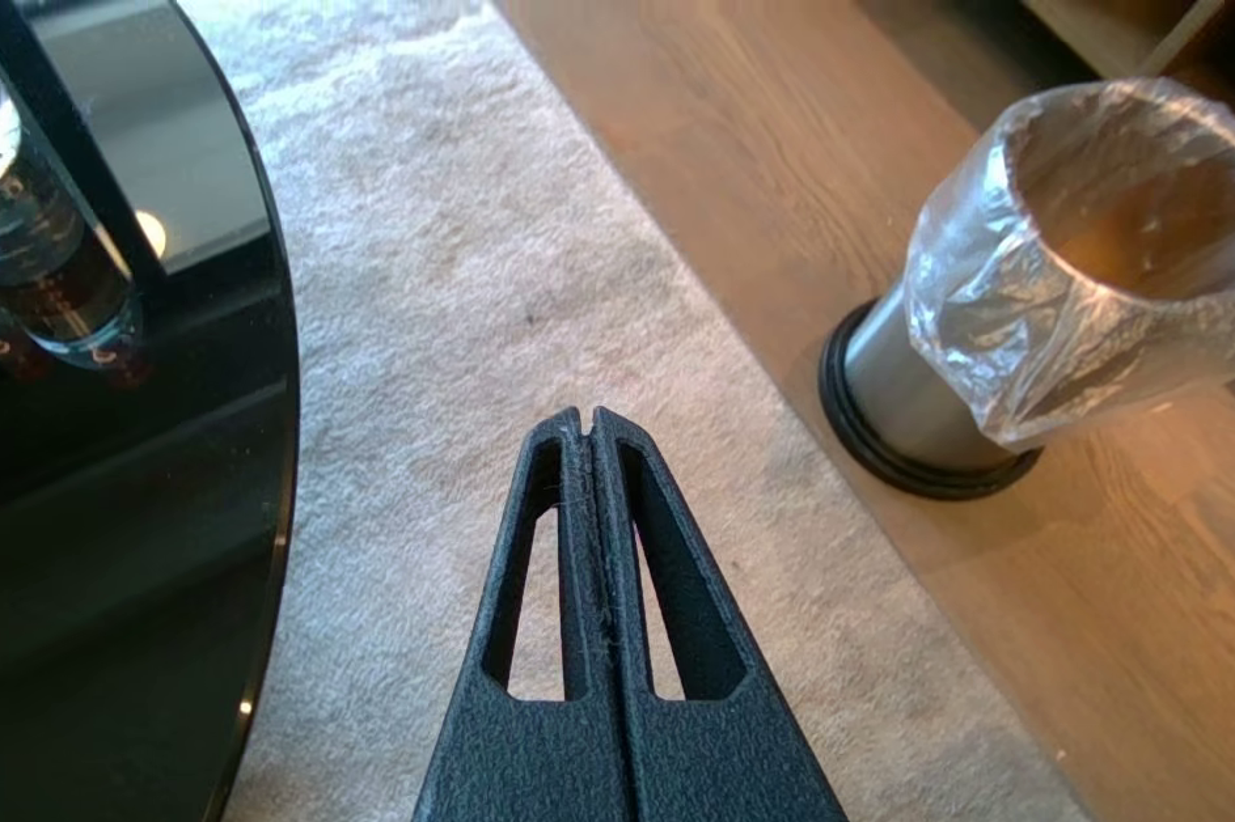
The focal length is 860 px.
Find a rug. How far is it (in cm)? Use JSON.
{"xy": [503, 303], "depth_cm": 88.6}
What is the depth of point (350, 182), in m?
0.94
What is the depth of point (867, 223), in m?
0.95
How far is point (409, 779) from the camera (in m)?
0.70
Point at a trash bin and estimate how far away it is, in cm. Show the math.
Pixel: (1015, 305)
Opposite edges: (990, 128), (1109, 411)
Span in the image = √((1109 − 990)² + (411 − 128)²) = 307 px
True span ≈ 21.1 cm
Distance = focal length × true span / span in the image = 860 × 21.1 / 307 = 59.1 cm
